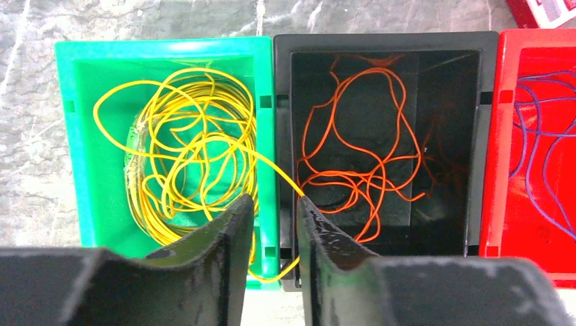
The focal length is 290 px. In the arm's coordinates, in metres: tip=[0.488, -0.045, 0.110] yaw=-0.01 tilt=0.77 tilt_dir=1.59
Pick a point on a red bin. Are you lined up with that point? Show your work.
Red bin: pixel (506, 135)
Spot straight below the gripper: (277, 190)
Error right in the image ≈ 0.126 m
Error up in the image ≈ 0.033 m
Image right, in the arm's axes = (cos(yaw), sin(yaw)) = (cos(-0.01), sin(-0.01)) = (1.000, -0.010)
Image up, in the arm's axes = (-sin(yaw), cos(yaw)) = (0.010, 1.000)
Move = error right * image right + error up * image up = 0.126 * (1.000, -0.010) + 0.033 * (0.010, 1.000) = (0.126, 0.032) m
Target = tip + move = (0.488, -0.045) + (0.126, 0.032) = (0.614, -0.013) m
Distance to move = sqrt(0.126^2 + 0.032^2) = 0.130 m
Lined up (within 0.02 m)? 0.130 >= 0.02, so no
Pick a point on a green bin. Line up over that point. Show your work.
Green bin: pixel (157, 47)
Spot straight below the gripper: (277, 190)
Error right in the image ≈ -0.066 m
Error up in the image ≈ 0.079 m
Image right, in the arm's axes = (cos(yaw), sin(yaw)) = (cos(-0.01), sin(-0.01)) = (1.000, -0.010)
Image up, in the arm's axes = (-sin(yaw), cos(yaw)) = (0.010, 1.000)
Move = error right * image right + error up * image up = -0.066 * (1.000, -0.010) + 0.079 * (0.010, 1.000) = (-0.065, 0.080) m
Target = tip + move = (0.488, -0.045) + (-0.065, 0.080) = (0.423, 0.035) m
Distance to move = sqrt((-0.065)^2 + 0.080^2) = 0.103 m
Lined up before moving (within 0.02 m)? 0.103 >= 0.02, so no
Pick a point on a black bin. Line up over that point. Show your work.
Black bin: pixel (381, 40)
Spot straight below the gripper: (277, 190)
Error right in the image ≈ 0.054 m
Error up in the image ≈ 0.083 m
Image right, in the arm's axes = (cos(yaw), sin(yaw)) = (cos(-0.01), sin(-0.01)) = (1.000, -0.010)
Image up, in the arm's axes = (-sin(yaw), cos(yaw)) = (0.010, 1.000)
Move = error right * image right + error up * image up = 0.054 * (1.000, -0.010) + 0.083 * (0.010, 1.000) = (0.055, 0.082) m
Target = tip + move = (0.488, -0.045) + (0.055, 0.082) = (0.543, 0.037) m
Distance to move = sqrt(0.055^2 + 0.082^2) = 0.099 m
Lined up before moving (within 0.02 m)? 0.099 >= 0.02, so no
